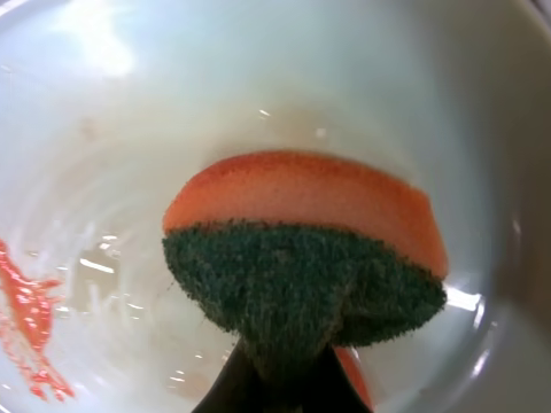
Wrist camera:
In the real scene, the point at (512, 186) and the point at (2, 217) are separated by 125 mm, point to point.
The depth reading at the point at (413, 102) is 79 mm.
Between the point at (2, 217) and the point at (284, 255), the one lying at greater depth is the point at (2, 217).
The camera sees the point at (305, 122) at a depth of 81 mm.
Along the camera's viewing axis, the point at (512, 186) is 87 mm out.
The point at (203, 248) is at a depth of 73 mm.
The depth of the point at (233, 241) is 71 mm.
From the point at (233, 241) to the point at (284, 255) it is 10 mm.
